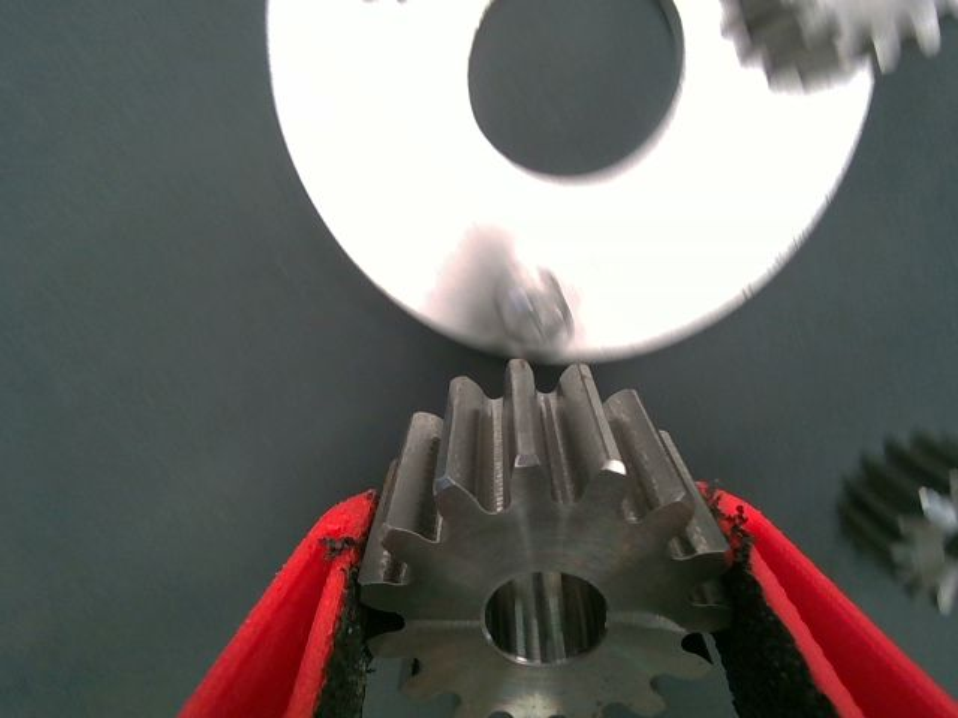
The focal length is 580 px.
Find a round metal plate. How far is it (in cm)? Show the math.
Location: (656, 243)
Endpoints: (303, 180), (838, 180)
Apparent size = 838 − 303 = 535 px
Real size ≈ 12.7 cm
Distance from the camera = focal length × real size / apparent size = 580 × 12.7 / 535 = 13.8 cm
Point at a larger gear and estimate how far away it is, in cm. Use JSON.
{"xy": [547, 552], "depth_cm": 7.2}
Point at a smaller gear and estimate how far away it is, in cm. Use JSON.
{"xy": [810, 44], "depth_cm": 10.7}
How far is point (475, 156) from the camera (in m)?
0.134
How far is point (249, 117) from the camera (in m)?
0.137
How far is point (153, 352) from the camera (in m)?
0.153
